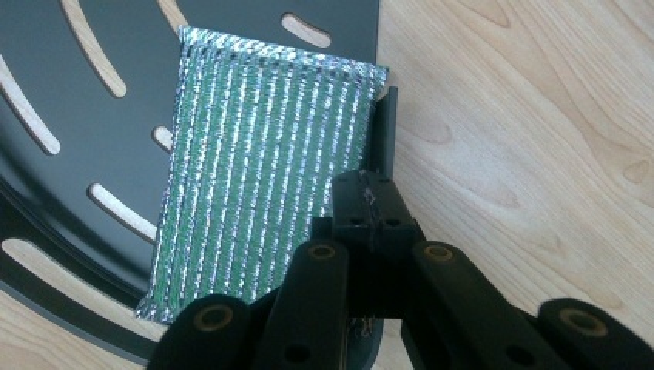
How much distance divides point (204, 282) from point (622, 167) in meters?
0.219

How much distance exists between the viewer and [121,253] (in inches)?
6.23

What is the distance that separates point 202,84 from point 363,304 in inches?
4.23

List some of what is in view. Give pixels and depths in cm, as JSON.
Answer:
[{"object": "sponge", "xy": [258, 181], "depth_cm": 14.1}, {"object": "dark slotted tray", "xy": [70, 154], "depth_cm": 15.5}]

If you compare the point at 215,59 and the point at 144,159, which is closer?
the point at 215,59

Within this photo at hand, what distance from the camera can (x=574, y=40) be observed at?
0.562ft

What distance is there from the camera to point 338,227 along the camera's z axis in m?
0.080

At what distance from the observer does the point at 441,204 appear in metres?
0.171

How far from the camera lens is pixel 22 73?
152mm

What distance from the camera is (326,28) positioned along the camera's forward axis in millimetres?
160

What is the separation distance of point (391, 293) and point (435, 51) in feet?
0.433

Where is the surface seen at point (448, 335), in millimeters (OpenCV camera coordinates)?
(20, 25, 55)

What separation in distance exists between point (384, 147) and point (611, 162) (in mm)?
135

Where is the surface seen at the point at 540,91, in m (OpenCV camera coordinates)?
(0.110, -0.048, 0.172)

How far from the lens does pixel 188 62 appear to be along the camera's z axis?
13.7 centimetres

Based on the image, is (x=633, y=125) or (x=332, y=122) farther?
(x=633, y=125)

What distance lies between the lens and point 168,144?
158 millimetres

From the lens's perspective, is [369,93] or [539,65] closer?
[369,93]
